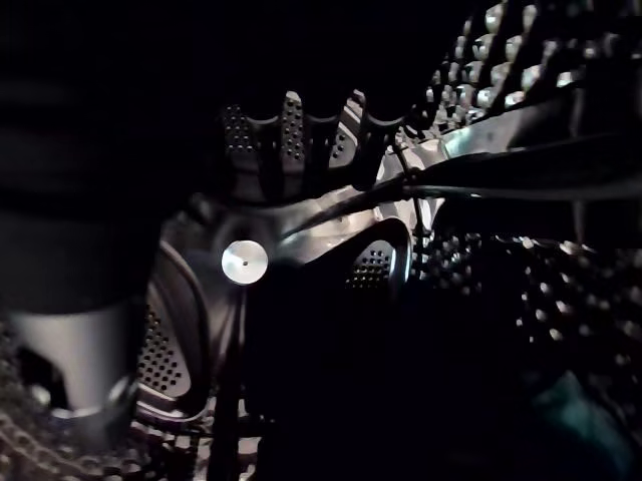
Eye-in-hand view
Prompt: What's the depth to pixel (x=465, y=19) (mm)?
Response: 64 mm

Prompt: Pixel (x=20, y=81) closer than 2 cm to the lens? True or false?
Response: false

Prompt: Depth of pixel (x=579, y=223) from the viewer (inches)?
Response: 4.1 in

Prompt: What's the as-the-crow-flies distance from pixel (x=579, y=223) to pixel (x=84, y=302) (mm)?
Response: 144 mm

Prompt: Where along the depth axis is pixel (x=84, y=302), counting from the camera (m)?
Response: 0.068 m

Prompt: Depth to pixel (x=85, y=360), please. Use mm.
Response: 78 mm

